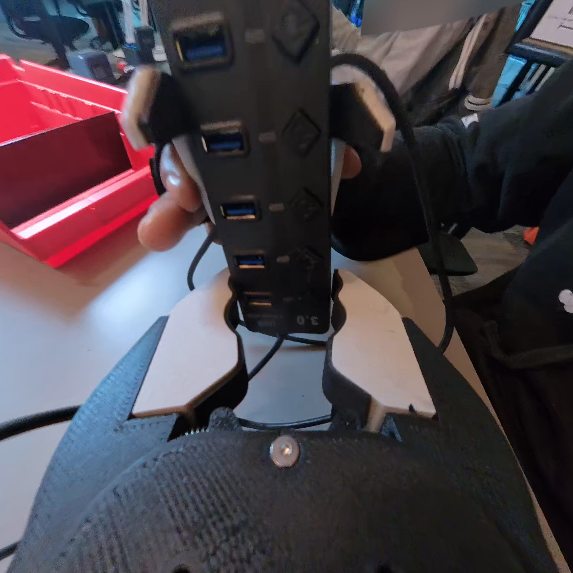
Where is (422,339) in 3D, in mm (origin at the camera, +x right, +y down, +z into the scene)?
(47, 18, 82)

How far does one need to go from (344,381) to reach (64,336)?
0.25 metres

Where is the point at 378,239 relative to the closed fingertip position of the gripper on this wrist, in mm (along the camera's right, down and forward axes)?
(115, -50, 156)

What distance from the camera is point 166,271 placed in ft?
0.86

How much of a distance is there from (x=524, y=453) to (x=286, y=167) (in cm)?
26.7

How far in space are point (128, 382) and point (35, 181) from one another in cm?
35.2

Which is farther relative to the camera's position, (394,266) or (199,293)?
(394,266)

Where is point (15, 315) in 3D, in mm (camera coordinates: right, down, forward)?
(-244, 26, 217)

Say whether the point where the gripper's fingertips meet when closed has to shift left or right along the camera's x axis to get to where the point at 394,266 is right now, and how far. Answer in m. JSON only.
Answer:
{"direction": "right", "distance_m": 0.132}

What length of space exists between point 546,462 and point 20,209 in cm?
54.3

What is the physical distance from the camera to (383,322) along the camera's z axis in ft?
0.29

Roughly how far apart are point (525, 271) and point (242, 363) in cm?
27.9

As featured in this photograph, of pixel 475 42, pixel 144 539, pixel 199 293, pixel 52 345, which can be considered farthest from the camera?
pixel 475 42

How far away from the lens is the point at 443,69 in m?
0.69

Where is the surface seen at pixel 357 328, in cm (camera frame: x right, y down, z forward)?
(2.6, 1.5, 8.6)

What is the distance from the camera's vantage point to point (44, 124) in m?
0.39

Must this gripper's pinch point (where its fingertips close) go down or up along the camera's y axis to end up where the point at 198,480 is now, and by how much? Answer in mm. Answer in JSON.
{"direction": "down", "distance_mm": 46}

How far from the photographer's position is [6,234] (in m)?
0.20

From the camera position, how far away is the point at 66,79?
0.32 metres

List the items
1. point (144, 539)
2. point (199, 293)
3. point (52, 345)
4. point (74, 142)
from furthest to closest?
point (74, 142) → point (52, 345) → point (199, 293) → point (144, 539)

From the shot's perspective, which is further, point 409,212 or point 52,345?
point 409,212

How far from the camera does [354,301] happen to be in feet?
0.33

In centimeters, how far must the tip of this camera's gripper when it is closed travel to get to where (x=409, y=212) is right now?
24.9

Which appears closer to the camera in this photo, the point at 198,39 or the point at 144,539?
the point at 144,539

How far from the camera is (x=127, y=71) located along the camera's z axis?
0.65 metres

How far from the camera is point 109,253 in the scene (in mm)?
271

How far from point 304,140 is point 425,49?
0.91m
